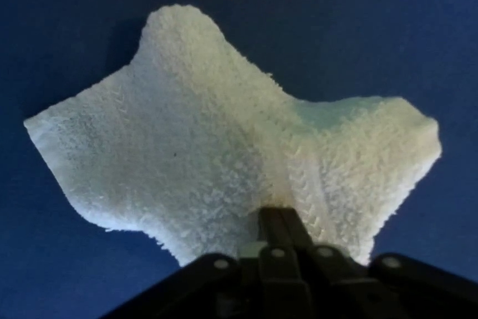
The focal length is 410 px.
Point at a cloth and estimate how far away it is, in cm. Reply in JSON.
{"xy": [183, 146], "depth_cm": 18.9}
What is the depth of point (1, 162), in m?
0.251
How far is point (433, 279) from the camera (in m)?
0.112
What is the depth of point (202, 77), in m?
0.188
